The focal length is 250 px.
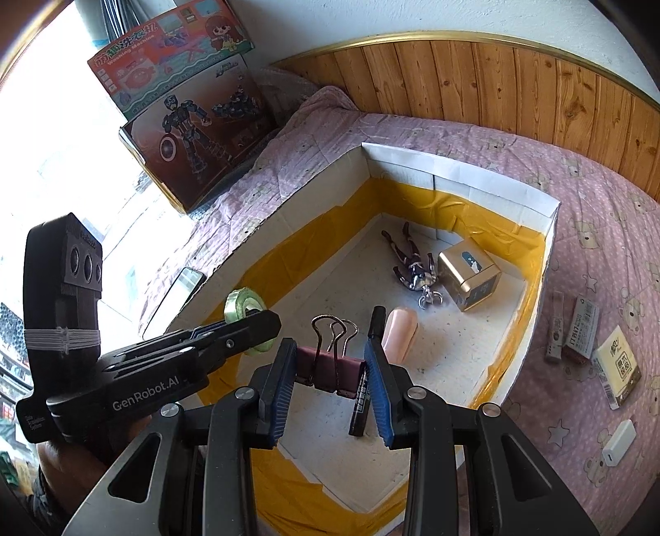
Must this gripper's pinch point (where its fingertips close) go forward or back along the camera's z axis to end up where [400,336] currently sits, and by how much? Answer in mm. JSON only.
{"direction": "forward", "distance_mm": 84}

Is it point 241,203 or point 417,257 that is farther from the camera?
point 241,203

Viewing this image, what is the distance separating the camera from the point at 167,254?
1.753 feet

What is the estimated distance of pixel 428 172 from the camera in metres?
0.226

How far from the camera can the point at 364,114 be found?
0.598 metres

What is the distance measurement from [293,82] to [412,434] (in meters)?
0.835

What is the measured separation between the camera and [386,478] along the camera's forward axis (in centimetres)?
17.2

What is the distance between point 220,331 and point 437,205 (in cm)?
24.4

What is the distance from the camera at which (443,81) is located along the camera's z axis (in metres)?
0.395

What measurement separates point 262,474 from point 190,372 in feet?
0.374

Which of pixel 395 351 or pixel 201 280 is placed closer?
pixel 395 351

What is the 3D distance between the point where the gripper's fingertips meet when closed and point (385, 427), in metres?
0.061

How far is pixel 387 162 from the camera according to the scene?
25.5cm

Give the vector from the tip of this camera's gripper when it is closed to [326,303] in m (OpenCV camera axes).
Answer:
(-0.005, -0.008, 0.174)

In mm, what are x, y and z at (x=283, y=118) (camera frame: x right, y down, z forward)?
(-156, -543, 720)

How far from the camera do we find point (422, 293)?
0.879 ft

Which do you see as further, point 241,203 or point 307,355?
point 241,203

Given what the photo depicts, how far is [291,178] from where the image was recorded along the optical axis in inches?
19.94

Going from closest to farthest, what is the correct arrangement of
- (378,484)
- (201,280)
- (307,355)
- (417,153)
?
(307,355) < (378,484) < (417,153) < (201,280)

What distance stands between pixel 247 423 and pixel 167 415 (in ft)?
0.089

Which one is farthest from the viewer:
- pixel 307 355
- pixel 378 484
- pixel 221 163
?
pixel 221 163

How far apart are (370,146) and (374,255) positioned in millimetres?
135

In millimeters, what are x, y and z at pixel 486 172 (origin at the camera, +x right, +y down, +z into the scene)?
(137, -93, 177)

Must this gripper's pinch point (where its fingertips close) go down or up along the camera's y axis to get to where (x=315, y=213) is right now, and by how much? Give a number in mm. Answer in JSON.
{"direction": "up", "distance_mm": 107}

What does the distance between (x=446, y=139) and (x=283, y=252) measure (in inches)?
16.65

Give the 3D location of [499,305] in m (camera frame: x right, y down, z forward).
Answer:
(0.181, 0.027, 0.226)

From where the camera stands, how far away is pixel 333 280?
319 mm
